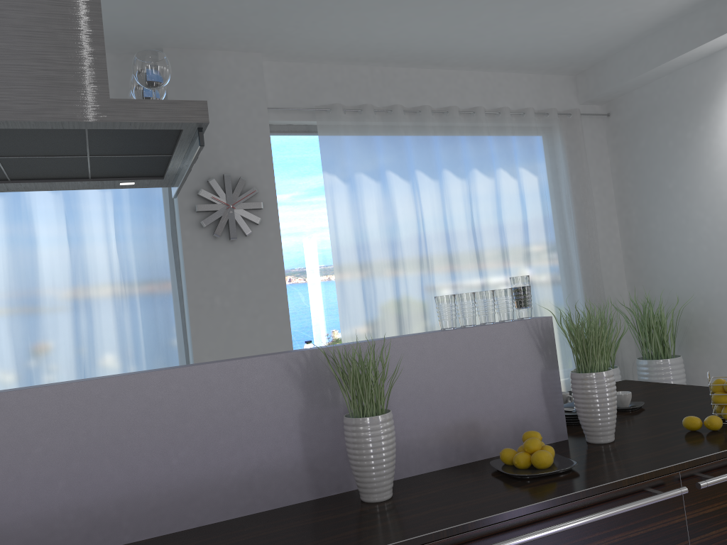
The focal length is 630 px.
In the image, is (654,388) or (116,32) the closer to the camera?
(654,388)

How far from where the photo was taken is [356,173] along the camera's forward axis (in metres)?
5.31

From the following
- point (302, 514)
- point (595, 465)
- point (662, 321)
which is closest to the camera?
point (302, 514)

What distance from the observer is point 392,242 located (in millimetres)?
5363

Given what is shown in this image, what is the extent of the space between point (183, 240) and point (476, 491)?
338 cm

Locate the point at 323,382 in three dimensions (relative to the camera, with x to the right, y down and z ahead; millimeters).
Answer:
(-124, 338, 1940)

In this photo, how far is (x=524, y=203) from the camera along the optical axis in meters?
5.95

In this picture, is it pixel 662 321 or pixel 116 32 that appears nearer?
pixel 116 32

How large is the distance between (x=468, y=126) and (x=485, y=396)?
13.4ft

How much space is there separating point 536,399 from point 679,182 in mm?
4363

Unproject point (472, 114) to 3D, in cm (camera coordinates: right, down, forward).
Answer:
(102, -148, 589)

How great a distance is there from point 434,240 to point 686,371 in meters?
2.68

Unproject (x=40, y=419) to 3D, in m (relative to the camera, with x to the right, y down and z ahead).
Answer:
(-0.84, 0.38, 1.64)

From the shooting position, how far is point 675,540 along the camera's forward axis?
1805mm

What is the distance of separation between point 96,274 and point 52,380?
78cm

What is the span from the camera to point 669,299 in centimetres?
595

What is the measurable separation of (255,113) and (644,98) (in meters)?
3.72

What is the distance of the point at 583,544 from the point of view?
168 centimetres

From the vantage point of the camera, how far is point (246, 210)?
482 cm

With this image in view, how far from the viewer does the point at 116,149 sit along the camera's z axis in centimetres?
215

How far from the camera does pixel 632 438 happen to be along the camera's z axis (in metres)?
2.18

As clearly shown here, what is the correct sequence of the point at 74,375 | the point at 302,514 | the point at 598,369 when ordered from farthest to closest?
the point at 74,375 > the point at 598,369 > the point at 302,514

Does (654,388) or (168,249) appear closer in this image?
(654,388)
